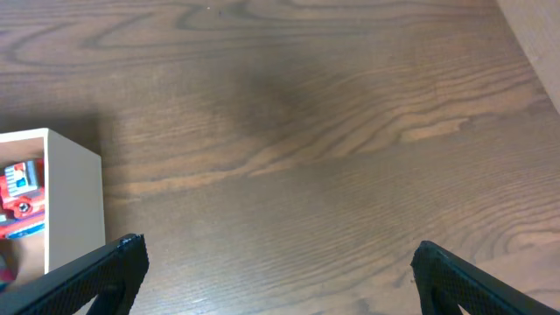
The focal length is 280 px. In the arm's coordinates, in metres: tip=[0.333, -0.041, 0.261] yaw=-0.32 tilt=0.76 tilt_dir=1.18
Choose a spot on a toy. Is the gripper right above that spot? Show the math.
Toy: pixel (22, 182)
Where the gripper would land: (263, 255)
Gap right in the picture ≈ -0.235 m
Gap up in the picture ≈ 0.063 m
Picture right, in the arm's axes = (cos(yaw), sin(yaw)) = (cos(-0.32), sin(-0.32)) = (0.949, -0.315)
Picture up, in the arm's axes = (-sin(yaw), cos(yaw)) = (0.315, 0.949)
Move = gap right * picture right + gap up * picture up = -0.235 * (0.949, -0.315) + 0.063 * (0.315, 0.949) = (-0.203, 0.134) m
New position = tip + move = (0.333, -0.041) + (-0.203, 0.134) = (0.130, 0.093) m
Length of the move = sqrt((-0.203)^2 + 0.134^2) = 0.243 m
Lined up (within 0.02 m)? 0.243 >= 0.02, so no
